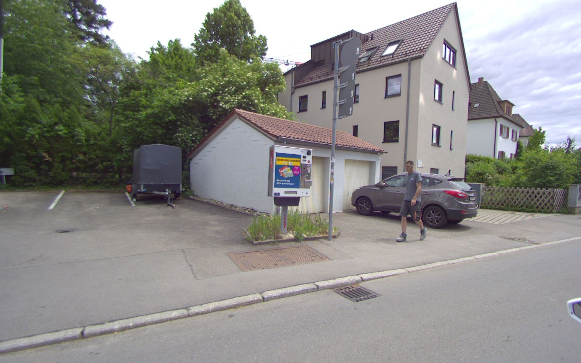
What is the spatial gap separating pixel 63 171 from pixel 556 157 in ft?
73.4

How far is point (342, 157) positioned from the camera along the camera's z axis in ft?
39.4

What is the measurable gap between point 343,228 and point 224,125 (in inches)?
241

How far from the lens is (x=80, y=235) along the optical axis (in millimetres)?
6044

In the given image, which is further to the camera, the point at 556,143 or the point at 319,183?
the point at 556,143

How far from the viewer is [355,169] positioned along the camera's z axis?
13081mm

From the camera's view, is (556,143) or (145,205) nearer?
(145,205)

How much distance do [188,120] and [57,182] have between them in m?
6.03

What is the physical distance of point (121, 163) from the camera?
13.7m

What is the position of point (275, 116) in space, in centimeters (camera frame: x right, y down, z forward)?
(-72, -276, 1279)

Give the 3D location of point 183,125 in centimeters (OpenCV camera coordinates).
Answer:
(-513, -264, 1403)

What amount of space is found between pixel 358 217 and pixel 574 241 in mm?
5827

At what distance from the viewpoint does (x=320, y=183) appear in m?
11.5

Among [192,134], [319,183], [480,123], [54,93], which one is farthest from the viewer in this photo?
[480,123]

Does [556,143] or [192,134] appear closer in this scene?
[192,134]

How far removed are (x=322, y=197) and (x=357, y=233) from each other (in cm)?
397

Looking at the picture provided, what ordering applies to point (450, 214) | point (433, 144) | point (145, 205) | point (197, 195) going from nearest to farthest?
point (450, 214) < point (145, 205) < point (197, 195) < point (433, 144)

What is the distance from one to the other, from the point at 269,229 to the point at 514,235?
7168 mm

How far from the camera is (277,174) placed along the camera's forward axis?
6.15 metres

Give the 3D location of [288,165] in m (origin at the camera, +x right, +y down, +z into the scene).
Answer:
(-0.08, -0.37, 6.31)

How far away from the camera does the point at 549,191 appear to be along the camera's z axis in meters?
13.6

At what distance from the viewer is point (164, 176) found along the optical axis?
35.4 ft

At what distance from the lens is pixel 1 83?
13.4m
